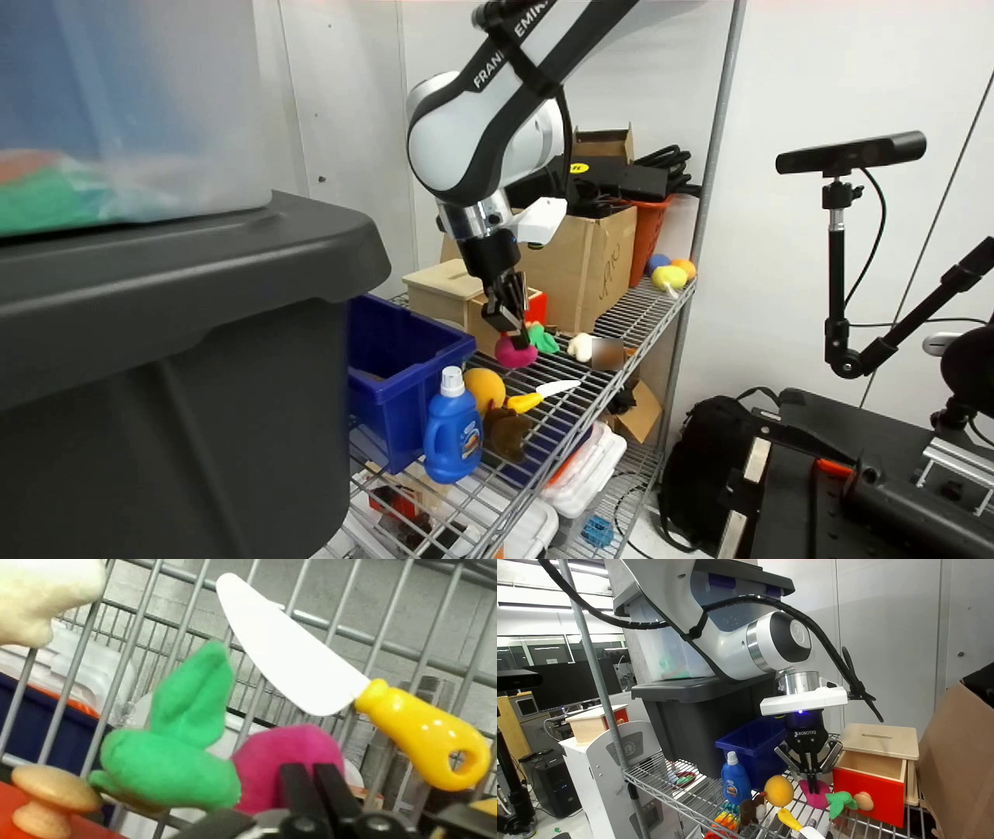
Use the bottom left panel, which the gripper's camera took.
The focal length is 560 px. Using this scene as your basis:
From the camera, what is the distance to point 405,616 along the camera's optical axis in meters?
0.974

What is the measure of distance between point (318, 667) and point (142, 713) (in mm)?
438

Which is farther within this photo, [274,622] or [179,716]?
[274,622]

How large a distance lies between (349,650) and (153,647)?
0.332 metres

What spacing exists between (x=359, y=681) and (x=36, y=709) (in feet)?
1.599

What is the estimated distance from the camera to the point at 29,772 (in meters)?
0.181

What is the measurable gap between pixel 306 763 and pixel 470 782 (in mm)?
82

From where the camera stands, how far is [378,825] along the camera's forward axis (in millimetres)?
128

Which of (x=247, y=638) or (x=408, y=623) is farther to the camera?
(x=408, y=623)

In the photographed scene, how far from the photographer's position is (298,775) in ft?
0.527

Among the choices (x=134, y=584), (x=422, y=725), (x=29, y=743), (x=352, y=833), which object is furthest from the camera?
(x=134, y=584)

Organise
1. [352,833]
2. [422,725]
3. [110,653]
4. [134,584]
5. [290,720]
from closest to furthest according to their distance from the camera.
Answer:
[352,833], [422,725], [110,653], [290,720], [134,584]

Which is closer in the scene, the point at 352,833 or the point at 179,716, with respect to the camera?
the point at 352,833

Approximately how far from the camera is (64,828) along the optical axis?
0.610 ft

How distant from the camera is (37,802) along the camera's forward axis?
179 mm

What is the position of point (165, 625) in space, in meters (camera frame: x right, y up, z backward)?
(-0.134, 0.117, -0.894)

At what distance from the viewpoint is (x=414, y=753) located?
0.225 m

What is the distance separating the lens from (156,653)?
89.2cm

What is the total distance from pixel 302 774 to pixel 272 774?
18 millimetres

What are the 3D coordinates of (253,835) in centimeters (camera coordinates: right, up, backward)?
(0.1, -3.0, -11.9)

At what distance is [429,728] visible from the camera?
0.222m

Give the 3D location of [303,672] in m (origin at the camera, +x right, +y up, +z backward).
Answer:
(0.023, 0.011, -0.235)
